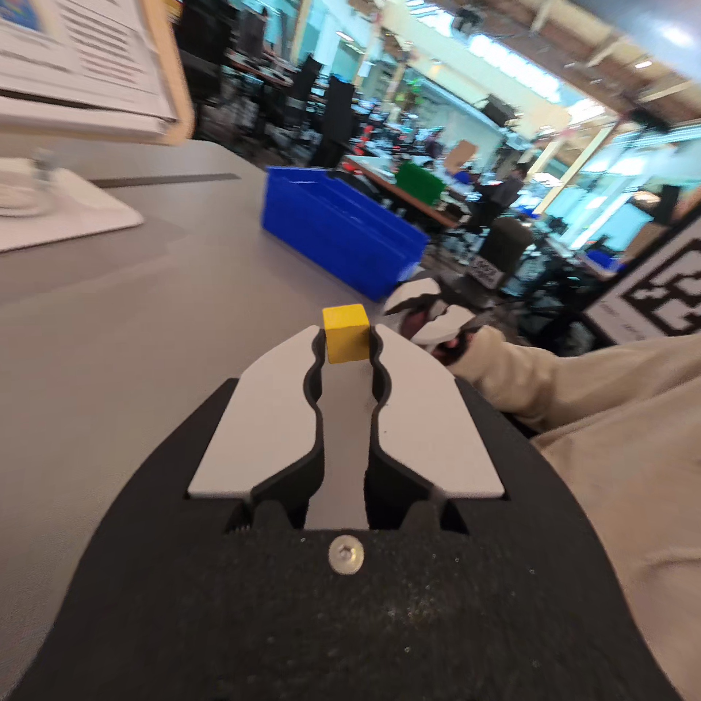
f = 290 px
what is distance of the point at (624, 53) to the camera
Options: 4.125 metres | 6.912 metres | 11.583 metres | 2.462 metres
4.125 metres
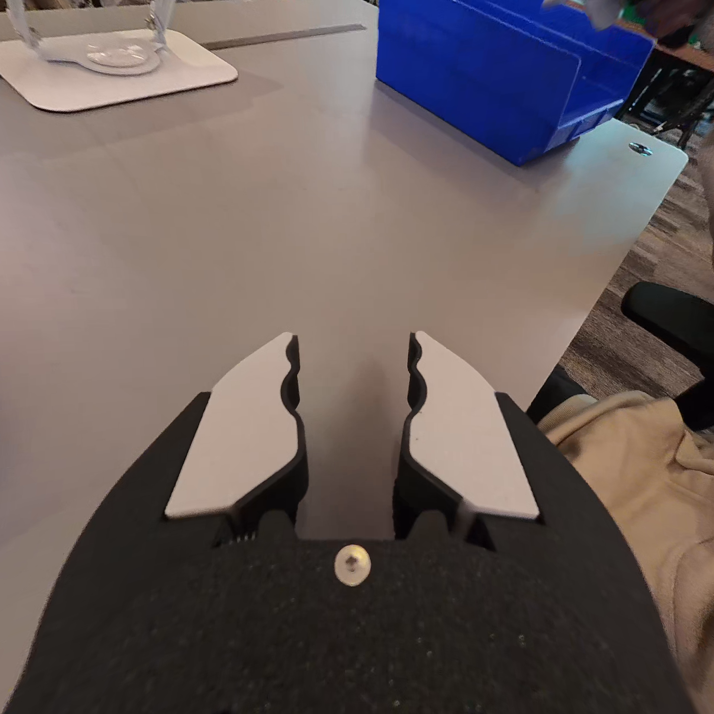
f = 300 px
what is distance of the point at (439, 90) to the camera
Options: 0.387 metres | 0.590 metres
0.387 metres
